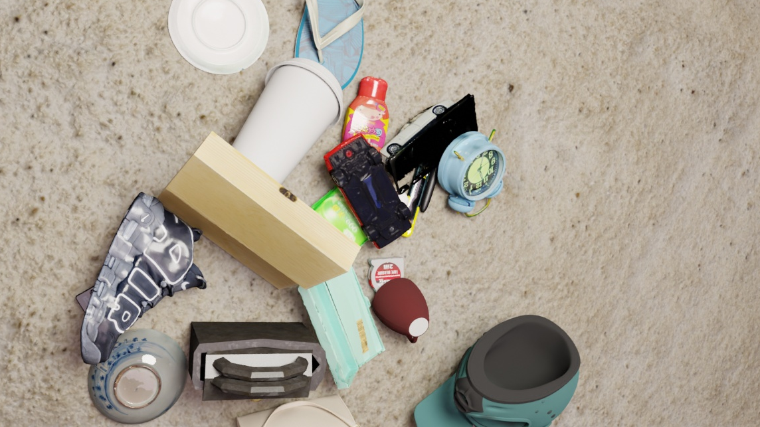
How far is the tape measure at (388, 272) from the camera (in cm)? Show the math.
Edges: (369, 275), (404, 275)
Physical size across the line of sight ≈ 6.1 cm
Apparent size = 404 - 369 = 35 px
Focal length ≈ 610 px
Depth = focal length * physical size / apparent size = 610 * 6.1 / 35 = 106.3 cm
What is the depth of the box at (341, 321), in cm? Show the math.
Edges: (309, 288), (349, 387)
Physical size across the line of sight ≈ 17.7 cm
Apparent size = sqrt((349 - 309)^2 + (387 - 288)^2) = 107 px
Depth = focal length * physical size / apparent size = 610 * 17.7 / 107 = 100.9 cm
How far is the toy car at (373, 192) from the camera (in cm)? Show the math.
Edges: (341, 142), (398, 237)
Physical size across the line of sight ≈ 18.0 cm
Apparent size = sqrt((398 - 341)^2 + (237 - 142)^2) = 111 px
Depth = focal length * physical size / apparent size = 610 * 18.0 / 111 = 98.9 cm
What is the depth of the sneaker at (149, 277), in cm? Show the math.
Edges: (172, 212), (89, 364)
Physical size across the line of sight ≈ 25.3 cm
Apparent size = sqrt((172 - 89)^2 + (364 - 212)^2) = 173 px
Depth = focal length * physical size / apparent size = 610 * 25.3 / 173 = 89.2 cm
